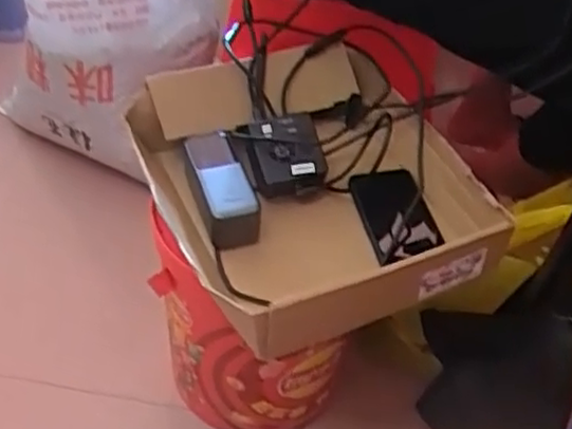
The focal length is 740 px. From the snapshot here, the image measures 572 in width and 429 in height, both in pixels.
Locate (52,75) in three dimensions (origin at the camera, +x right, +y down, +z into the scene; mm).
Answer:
(-355, -211, 1112)

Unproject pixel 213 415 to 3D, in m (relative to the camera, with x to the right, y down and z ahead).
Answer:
(-0.098, 0.270, 0.987)

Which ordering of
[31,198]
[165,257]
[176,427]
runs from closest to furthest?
[165,257], [176,427], [31,198]

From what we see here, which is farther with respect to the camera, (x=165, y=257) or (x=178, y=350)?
(x=178, y=350)

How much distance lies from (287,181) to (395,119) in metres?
0.165

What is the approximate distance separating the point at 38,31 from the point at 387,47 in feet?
1.716

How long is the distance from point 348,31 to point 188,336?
411mm

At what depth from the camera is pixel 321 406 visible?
1.011m

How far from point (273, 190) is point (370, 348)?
1.059ft

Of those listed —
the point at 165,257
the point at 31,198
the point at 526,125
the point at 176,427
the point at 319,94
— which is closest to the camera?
the point at 165,257

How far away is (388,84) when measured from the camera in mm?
878

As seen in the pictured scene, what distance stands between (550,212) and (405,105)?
0.234 m

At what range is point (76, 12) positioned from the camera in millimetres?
1053

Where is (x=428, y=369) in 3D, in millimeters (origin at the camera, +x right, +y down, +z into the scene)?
(191, 208, 997)

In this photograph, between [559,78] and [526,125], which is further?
[526,125]

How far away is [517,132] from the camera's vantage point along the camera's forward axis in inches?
48.46

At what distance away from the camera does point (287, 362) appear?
2.862 ft

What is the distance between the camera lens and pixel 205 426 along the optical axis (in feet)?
3.388

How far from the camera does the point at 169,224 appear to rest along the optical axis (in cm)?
73.4

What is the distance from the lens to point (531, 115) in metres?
1.178

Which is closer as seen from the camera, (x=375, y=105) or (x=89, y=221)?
(x=375, y=105)

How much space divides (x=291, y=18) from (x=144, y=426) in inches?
23.23

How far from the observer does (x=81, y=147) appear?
1201 mm
